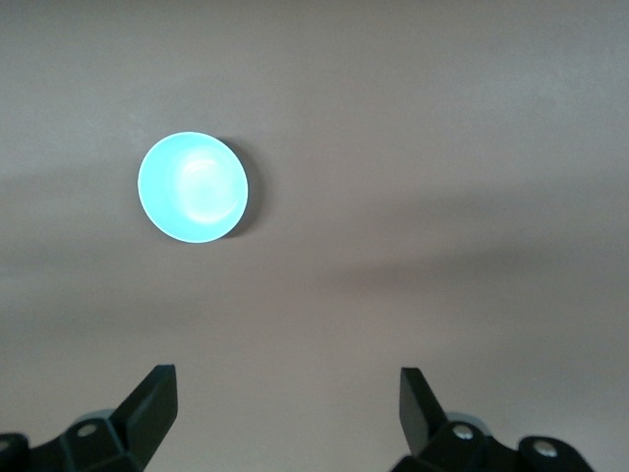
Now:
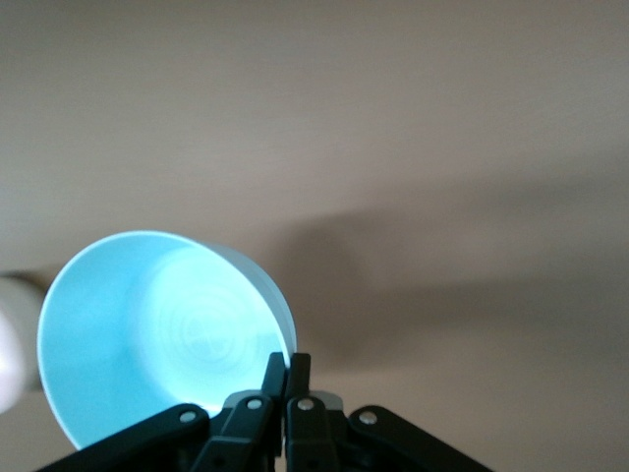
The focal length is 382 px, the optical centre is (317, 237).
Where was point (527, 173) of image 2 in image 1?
[220, 134]
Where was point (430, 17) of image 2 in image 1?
[162, 39]
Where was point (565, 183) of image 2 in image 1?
[241, 140]
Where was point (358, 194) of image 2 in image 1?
[126, 144]
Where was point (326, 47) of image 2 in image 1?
[101, 51]
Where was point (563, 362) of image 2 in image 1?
[250, 246]
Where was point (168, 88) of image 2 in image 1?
out of view
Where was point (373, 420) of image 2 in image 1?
on the gripper
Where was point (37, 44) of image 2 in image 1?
out of view
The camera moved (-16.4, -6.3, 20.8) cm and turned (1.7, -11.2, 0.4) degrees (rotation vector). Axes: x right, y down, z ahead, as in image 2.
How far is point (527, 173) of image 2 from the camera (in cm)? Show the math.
Same point in image 1: (220, 134)
Lens distortion: small
Without the rotation = (220, 134) rotated by (-1.7, 11.2, -0.4) degrees = (296, 149)
Parallax in x = 296 − 527 = -231 px
Pixels from centre = 296 − 317 = -21 px
Depth = (focal length × move right − pixels from centre × move ahead) / parallax = (382 × (-16.4) − (-21) × 20.8) / (-231) = (-6264.8 − (-436.8)) / (-231) = -5828 / (-231) = 25.2 cm
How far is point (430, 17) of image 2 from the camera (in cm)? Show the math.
Same point in image 1: (162, 39)
Lens distortion: small
Without the rotation = (162, 39) rotated by (-1.7, 11.2, -0.4) degrees = (244, 65)
Parallax in x = 244 − 430 = -186 px
Pixels from centre = 244 − 317 = -73 px
Depth = (focal length × move right − pixels from centre × move ahead) / parallax = (382 × (-16.4) − (-73) × 20.8) / (-186) = (-6264.8 − (-1518.4)) / (-186) = -4746.4 / (-186) = 25.5 cm
